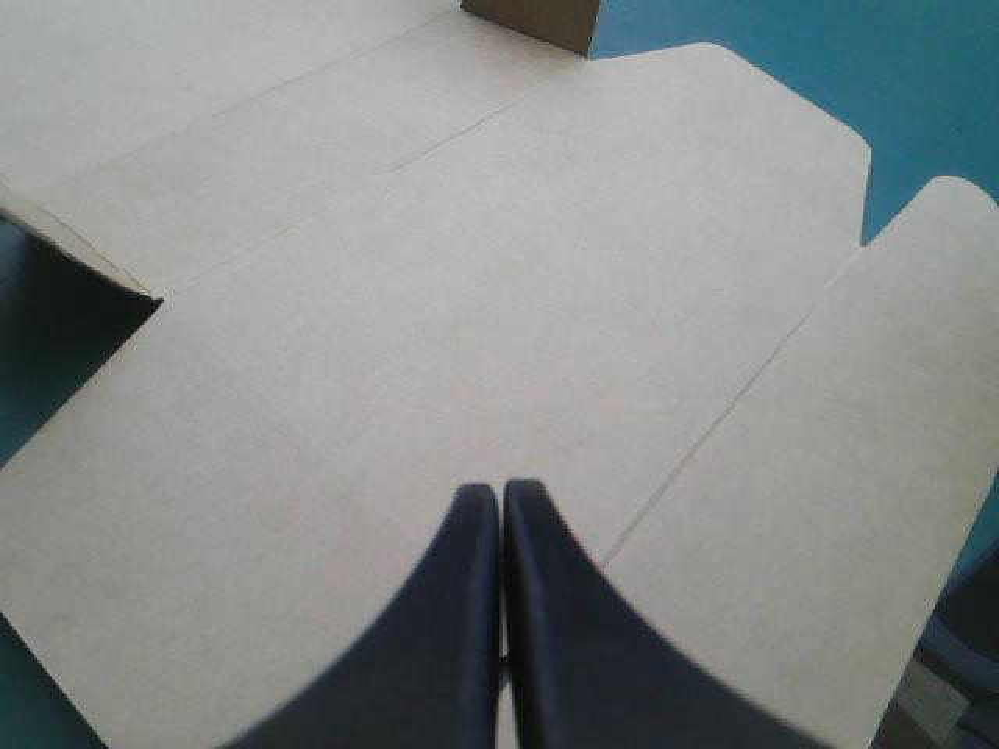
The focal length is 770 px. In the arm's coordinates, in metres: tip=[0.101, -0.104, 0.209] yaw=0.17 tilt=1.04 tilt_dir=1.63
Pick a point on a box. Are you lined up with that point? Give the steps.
Box: pixel (470, 281)
Going straight down, the gripper lands at: (421, 737)
Gap right in the image ≈ 0.015 m
Gap up in the image ≈ 0.180 m
Image right, in the arm's axes = (cos(yaw), sin(yaw)) = (cos(0.17), sin(0.17)) = (0.986, 0.169)
Image up, in the arm's axes = (-sin(yaw), cos(yaw)) = (-0.169, 0.986)
Move = gap right × image right + gap up × image up = 0.015 × (0.986, 0.169) + 0.180 × (-0.169, 0.986) = (-0.016, 0.180) m
Target = tip + move = (0.101, -0.104) + (-0.016, 0.180) = (0.085, 0.076) m
Distance to move = √((-0.016)² + 0.180²) = 0.181 m
Lined up (within 0.02 m)? 0.181 ≥ 0.02, so no
